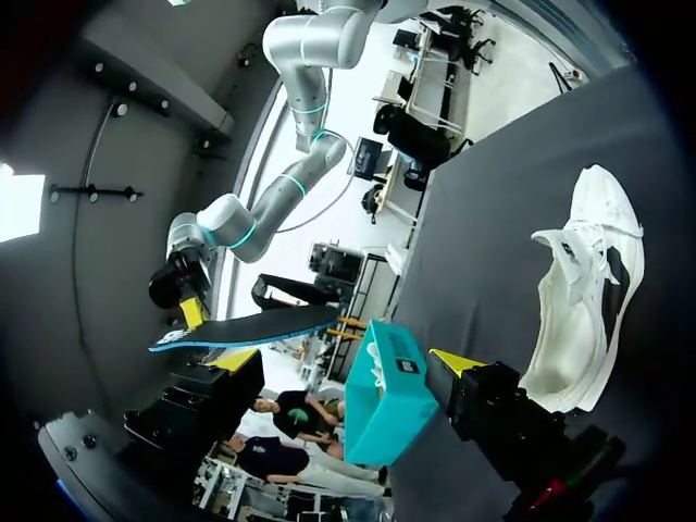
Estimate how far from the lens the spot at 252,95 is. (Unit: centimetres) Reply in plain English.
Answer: From the viewpoint of this photo, the spot at 252,95 is 244.0 centimetres away.
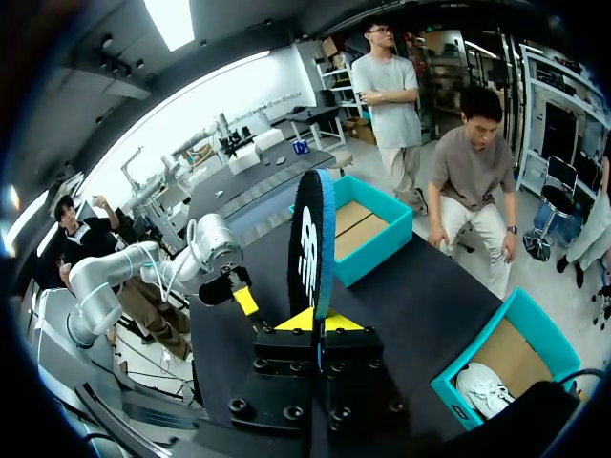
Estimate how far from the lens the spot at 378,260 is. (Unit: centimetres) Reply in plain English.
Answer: From the viewpoint of this photo, the spot at 378,260 is 63.5 centimetres away.
